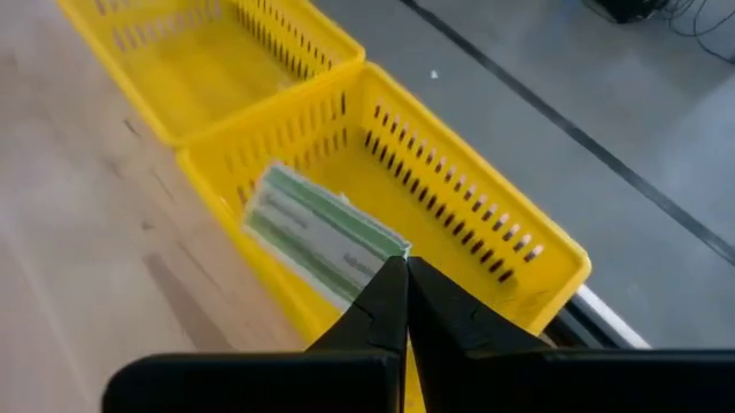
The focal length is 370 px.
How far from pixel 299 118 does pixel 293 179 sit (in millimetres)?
58

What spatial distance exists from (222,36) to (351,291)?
236 millimetres

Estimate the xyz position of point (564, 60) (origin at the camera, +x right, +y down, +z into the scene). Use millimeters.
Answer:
(910, -704, 1771)

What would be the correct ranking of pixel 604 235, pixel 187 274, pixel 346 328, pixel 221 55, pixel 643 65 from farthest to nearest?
1. pixel 643 65
2. pixel 604 235
3. pixel 221 55
4. pixel 187 274
5. pixel 346 328

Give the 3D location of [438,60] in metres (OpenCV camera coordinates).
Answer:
(0.282, -0.653, 1.650)

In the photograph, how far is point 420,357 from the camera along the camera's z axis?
0.08m

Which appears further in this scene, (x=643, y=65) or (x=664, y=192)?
(x=643, y=65)

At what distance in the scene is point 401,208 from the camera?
22.0 centimetres

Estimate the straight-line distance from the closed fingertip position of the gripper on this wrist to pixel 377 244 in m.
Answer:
0.02

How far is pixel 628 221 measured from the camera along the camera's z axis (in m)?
1.33

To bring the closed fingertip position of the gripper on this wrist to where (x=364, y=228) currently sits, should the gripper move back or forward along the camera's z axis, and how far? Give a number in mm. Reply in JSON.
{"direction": "forward", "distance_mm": 22}

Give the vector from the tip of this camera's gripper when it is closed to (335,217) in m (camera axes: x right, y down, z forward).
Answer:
(-0.025, -0.015, 0.026)

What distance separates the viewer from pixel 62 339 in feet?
0.54

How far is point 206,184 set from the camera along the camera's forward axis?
152 millimetres

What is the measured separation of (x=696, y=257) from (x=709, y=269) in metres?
0.05

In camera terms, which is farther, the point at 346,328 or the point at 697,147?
the point at 697,147

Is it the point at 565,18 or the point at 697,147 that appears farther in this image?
the point at 565,18

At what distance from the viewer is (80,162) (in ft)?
0.69

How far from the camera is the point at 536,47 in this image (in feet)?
5.89

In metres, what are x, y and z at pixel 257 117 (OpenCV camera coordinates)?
(-0.054, -0.041, 0.172)

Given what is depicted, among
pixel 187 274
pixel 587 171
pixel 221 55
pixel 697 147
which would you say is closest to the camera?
pixel 187 274

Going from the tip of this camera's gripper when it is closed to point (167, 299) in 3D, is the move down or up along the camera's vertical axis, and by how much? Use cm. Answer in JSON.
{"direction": "down", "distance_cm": 2.7}

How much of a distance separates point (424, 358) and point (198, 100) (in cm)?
22.8

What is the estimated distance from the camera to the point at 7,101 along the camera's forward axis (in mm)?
224

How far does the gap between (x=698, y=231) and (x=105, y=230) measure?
1764 millimetres

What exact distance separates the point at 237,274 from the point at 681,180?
183.8cm

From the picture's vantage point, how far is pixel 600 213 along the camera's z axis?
1.33m
